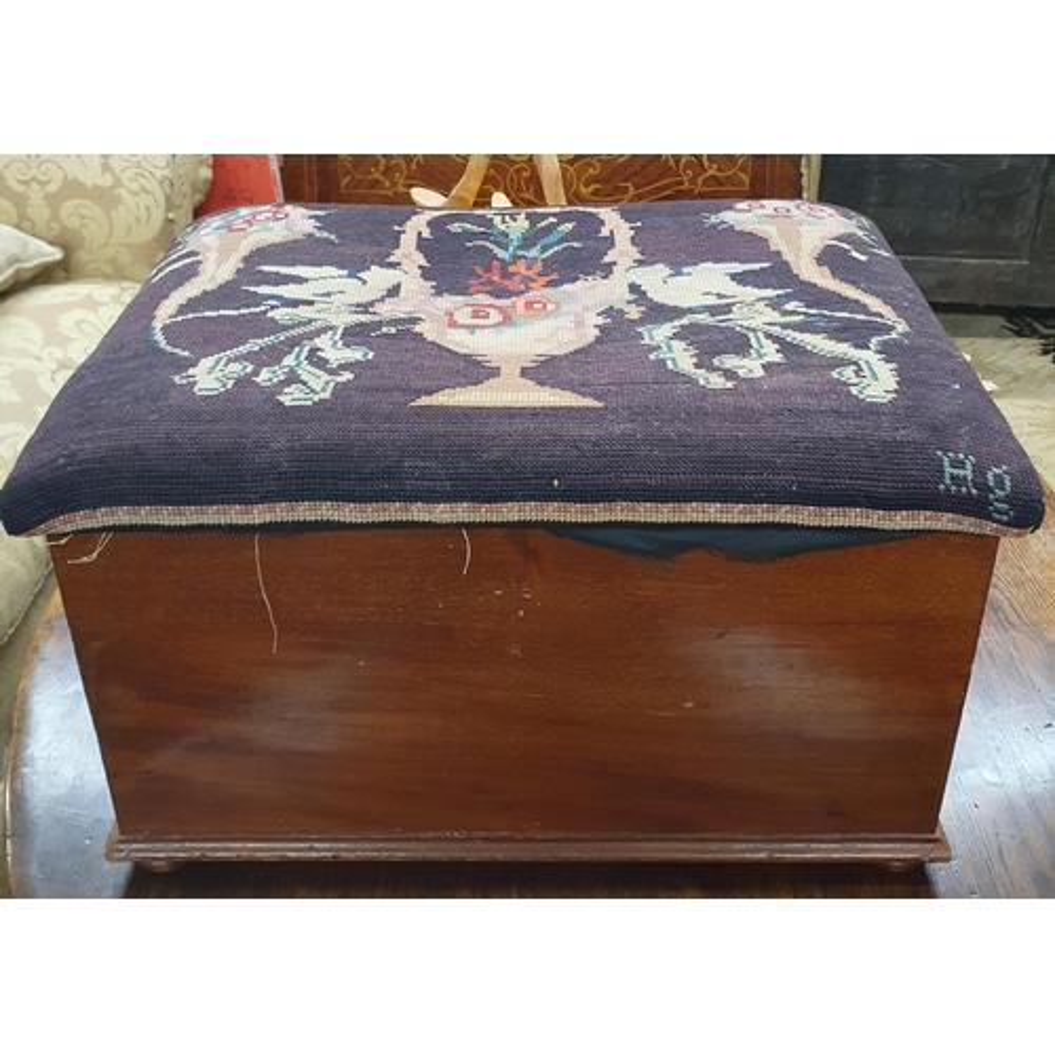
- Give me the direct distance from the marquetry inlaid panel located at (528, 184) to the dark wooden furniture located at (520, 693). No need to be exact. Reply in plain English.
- The marquetry inlaid panel located at (528, 184) and the dark wooden furniture located at (520, 693) sit about 3 feet from each other.
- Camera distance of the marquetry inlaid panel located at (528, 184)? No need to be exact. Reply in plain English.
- The range from the camera to the marquetry inlaid panel located at (528, 184) is 6 feet.
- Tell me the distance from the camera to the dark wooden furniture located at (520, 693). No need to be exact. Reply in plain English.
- From the lens, the dark wooden furniture located at (520, 693) is about 3 feet away.
